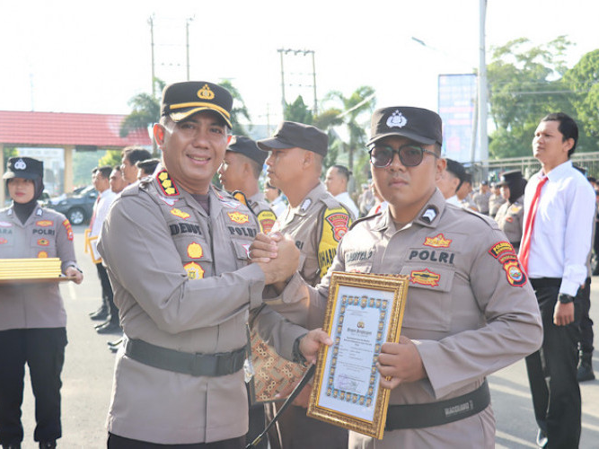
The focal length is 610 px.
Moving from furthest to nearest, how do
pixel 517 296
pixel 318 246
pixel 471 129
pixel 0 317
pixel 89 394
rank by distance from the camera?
1. pixel 471 129
2. pixel 89 394
3. pixel 0 317
4. pixel 318 246
5. pixel 517 296

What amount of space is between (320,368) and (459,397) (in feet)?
1.68

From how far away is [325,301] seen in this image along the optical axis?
262 cm

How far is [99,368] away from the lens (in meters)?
6.60

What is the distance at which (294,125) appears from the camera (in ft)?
12.6

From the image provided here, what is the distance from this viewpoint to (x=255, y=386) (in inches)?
105

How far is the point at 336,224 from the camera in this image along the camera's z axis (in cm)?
351

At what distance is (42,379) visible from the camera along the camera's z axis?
14.6 feet

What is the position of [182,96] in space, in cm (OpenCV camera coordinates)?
(-45, -50, 235)

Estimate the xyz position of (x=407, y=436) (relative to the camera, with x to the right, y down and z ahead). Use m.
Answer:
(0.38, 0.75, 2.15)

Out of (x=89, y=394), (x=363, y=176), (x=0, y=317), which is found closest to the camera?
(x=0, y=317)

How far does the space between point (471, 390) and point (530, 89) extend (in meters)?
47.4

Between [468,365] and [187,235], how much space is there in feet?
3.64

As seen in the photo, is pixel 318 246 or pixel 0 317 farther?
pixel 0 317

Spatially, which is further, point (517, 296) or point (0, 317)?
point (0, 317)

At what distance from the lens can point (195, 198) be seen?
97.4 inches

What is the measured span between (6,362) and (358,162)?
106ft

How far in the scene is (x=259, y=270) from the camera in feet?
7.30

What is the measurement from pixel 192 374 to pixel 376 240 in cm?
89

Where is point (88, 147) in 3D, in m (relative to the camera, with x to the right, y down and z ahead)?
(-11.98, -4.36, 34.34)

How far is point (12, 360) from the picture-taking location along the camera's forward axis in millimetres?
4395

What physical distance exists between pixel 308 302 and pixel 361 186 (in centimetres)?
3251
